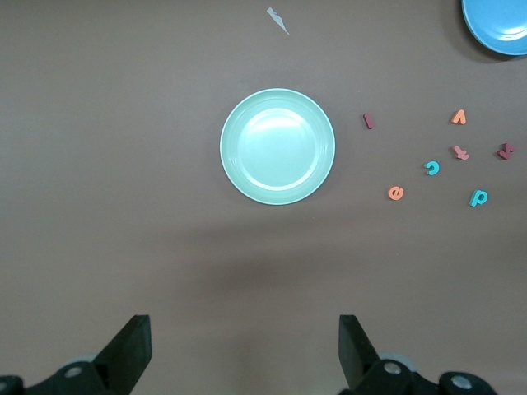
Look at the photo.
To aim the TCP right at the plate at pixel (277, 141), is that up or down in the image?

up

How much left-right adjustment before the fingers are lined up with the plate at pixel (277, 141)? I need it in centimetres. Positive means right.

2.9

Report the distance the plate at pixel (277, 141) lies ahead of the fingertips along the gripper's heading. I need it in centimetres.

41.2

